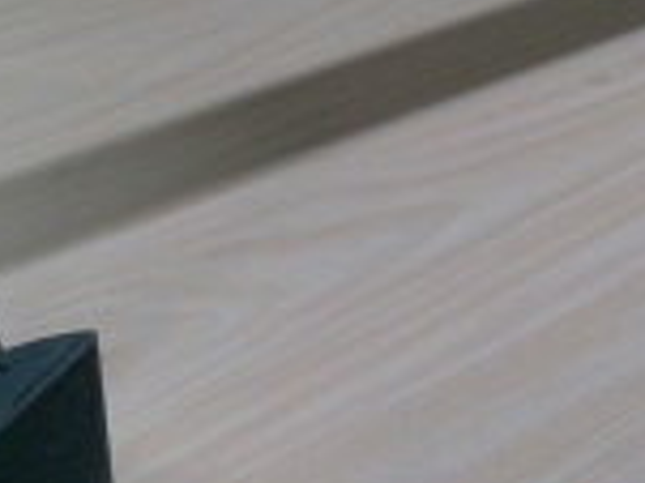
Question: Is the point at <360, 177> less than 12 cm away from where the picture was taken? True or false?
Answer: False.

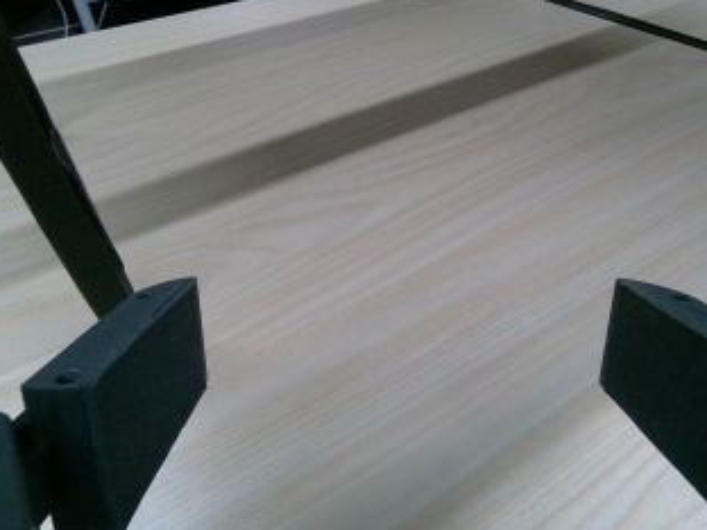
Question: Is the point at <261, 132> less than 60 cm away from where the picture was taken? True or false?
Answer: True.

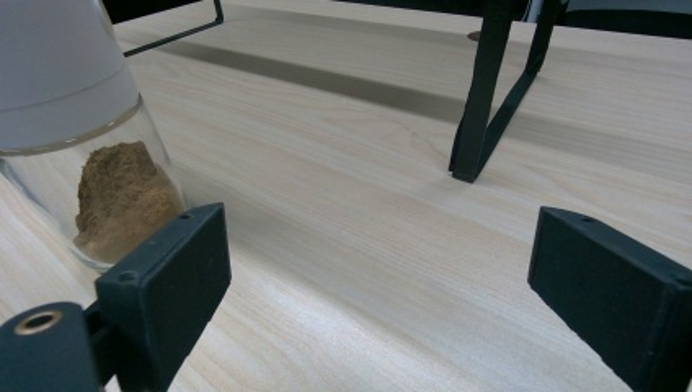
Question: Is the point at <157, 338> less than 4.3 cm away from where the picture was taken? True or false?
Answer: False.

